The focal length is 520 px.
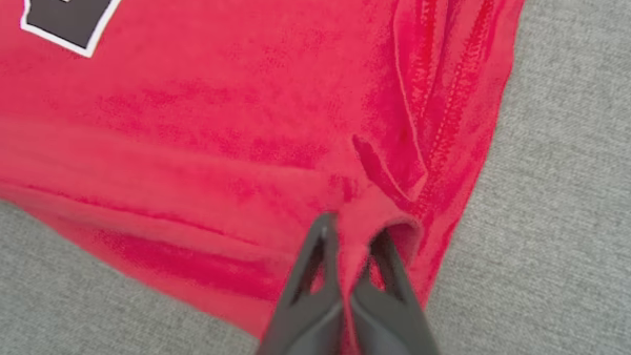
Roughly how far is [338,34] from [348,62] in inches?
0.49

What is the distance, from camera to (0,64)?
0.202 meters

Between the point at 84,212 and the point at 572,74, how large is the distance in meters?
0.169

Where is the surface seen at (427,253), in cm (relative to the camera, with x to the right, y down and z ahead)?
(3.5, 2.3, 15.9)

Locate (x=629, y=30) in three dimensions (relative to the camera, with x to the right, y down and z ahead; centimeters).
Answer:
(10.8, -5.0, 17.4)

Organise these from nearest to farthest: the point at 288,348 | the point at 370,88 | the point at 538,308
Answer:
1. the point at 288,348
2. the point at 538,308
3. the point at 370,88

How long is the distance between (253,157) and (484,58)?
84 millimetres

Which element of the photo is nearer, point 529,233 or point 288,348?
point 288,348

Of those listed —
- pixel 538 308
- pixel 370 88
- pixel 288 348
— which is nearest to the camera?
pixel 288 348

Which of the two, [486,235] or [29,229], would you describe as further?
[29,229]

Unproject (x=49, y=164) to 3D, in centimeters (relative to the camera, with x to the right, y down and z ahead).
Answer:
(-9.1, -0.5, 18.0)

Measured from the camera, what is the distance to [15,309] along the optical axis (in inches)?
7.24

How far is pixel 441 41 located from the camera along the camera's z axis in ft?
0.567

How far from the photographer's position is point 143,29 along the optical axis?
0.646ft

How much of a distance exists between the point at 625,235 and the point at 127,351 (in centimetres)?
16.3

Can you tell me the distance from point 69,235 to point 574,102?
178 mm

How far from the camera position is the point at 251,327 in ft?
0.528

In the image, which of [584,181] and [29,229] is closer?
[584,181]

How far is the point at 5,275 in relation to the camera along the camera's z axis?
0.613ft

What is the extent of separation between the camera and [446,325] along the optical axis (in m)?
0.157

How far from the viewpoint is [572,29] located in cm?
17.7

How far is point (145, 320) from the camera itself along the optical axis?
0.173 metres

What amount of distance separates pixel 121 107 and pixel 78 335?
0.081m
